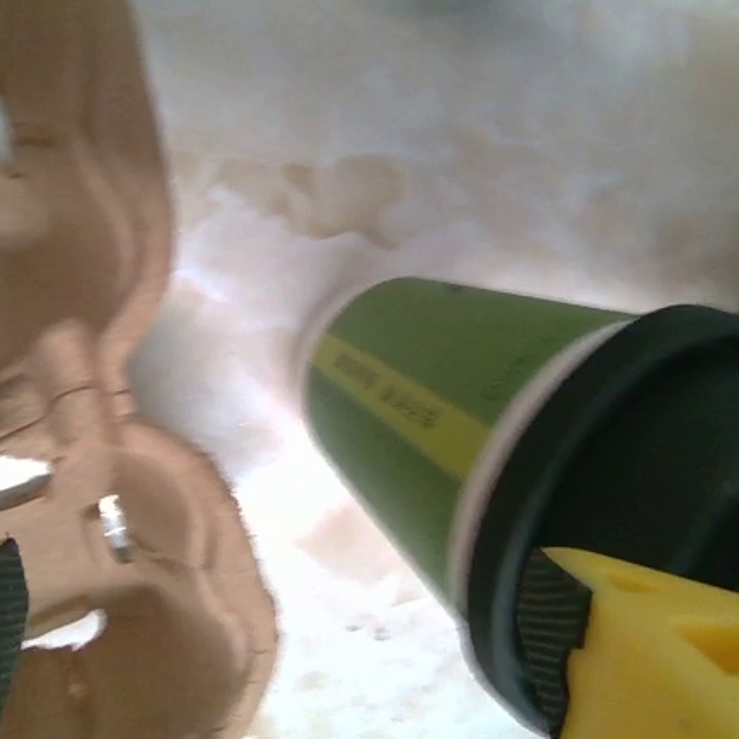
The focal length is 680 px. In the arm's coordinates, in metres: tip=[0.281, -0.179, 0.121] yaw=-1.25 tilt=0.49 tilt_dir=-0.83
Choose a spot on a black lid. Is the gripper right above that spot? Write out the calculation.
Black lid: pixel (679, 457)
Spot straight below the gripper: (143, 411)
Offset right in the picture: about 0.065 m
Offset up in the picture: about 0.011 m, after correcting for the viewing angle (in raw pixels, the point is below the landing spot)
Picture right, in the arm's axes = (cos(yaw), sin(yaw)) = (cos(-1.25), sin(-1.25)) = (0.315, -0.949)
Picture up, in the arm's axes = (-sin(yaw), cos(yaw)) = (0.949, 0.315)
Move = offset right * picture right + offset up * picture up = 0.065 * (0.315, -0.949) + 0.011 * (0.949, 0.315) = (0.031, -0.058) m
New position = tip + move = (0.281, -0.179) + (0.031, -0.058) = (0.312, -0.237) m
Length of the move = sqrt(0.031^2 + (-0.058)^2) = 0.066 m
Lined up (within 0.02 m)? 0.066 >= 0.02, so no
